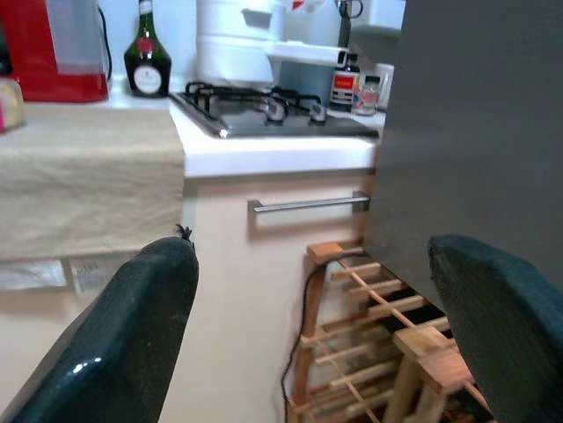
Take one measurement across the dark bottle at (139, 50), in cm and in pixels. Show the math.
Physical size ≈ 8.0 cm
Edges: (125, 53), (162, 46)
Size in pixels = √((162 − 125)² + (53 − 46)²) = 38 px
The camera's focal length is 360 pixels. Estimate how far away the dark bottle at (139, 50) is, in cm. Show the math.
Distance = focal length × physical size / size in pixels = 360 × 8.0 / 38 = 75.8 cm
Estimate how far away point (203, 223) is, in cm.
49.9
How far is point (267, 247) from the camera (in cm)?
55.7
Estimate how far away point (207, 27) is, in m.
0.708
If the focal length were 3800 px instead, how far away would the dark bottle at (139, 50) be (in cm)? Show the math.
Distance = focal length × physical size / size in pixels = 3800 × 8.0 / 38 = 800.0 cm
